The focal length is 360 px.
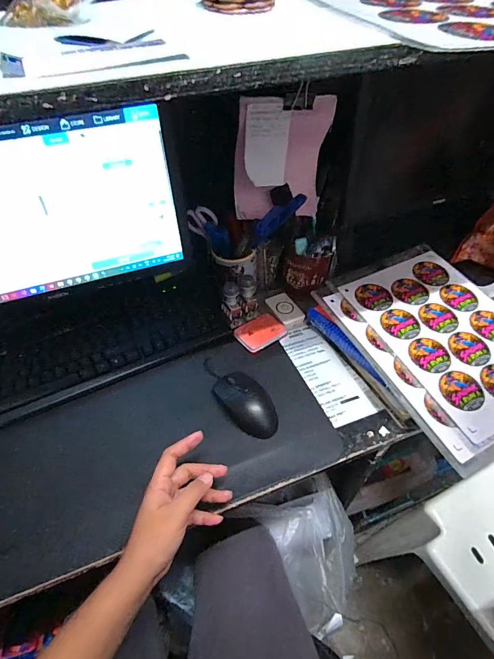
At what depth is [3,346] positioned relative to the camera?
0.533 meters

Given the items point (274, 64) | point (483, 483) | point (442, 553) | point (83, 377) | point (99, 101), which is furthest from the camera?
point (483, 483)

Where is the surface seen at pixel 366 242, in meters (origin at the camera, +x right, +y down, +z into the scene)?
(0.205, -0.148, 0.641)

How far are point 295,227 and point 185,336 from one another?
0.258 metres

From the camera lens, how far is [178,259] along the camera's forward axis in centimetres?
61.1

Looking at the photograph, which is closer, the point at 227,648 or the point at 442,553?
the point at 227,648

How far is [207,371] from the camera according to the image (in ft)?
1.854

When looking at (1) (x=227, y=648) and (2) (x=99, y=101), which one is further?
(1) (x=227, y=648)

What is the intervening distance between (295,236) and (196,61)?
0.377m

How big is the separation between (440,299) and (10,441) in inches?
27.42

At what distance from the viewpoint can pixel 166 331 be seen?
0.596 m

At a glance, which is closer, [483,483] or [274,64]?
[274,64]

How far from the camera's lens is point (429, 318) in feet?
1.877

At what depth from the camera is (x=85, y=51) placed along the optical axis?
0.269 metres

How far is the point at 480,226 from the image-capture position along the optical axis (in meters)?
0.710

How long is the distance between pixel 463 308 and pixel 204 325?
1.368 ft

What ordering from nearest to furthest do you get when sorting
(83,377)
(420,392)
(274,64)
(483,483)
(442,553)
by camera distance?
(274,64), (420,392), (83,377), (442,553), (483,483)

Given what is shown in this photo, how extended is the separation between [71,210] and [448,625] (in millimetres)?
1229

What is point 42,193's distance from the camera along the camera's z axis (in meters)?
0.482

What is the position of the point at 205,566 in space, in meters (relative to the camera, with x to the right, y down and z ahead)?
(-0.072, 0.403, 0.586)

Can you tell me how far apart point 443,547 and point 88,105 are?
820mm

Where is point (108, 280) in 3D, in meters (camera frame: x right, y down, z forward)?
(-0.226, -0.078, 0.592)

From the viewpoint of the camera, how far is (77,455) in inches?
21.09
